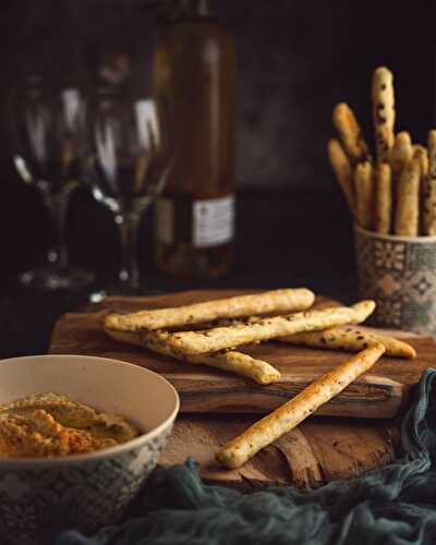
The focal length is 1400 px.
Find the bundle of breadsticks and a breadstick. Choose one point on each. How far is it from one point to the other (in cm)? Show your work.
Bundle of breadsticks: pixel (254, 327), depth: about 97.5 cm
Breadstick: pixel (263, 329), depth: about 97.6 cm
Gap across the image: about 0.6 cm
Depth gap = 97.6 - 97.5 = 0.1 cm
Total distance = sqrt(gap across the image^2 + depth gap^2) = sqrt(0.6^2 + 0.1^2) = 0.6 cm
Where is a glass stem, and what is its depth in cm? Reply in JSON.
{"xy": [58, 226], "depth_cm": 132.1}
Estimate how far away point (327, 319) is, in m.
1.00
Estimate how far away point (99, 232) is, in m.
1.44
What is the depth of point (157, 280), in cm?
131.4
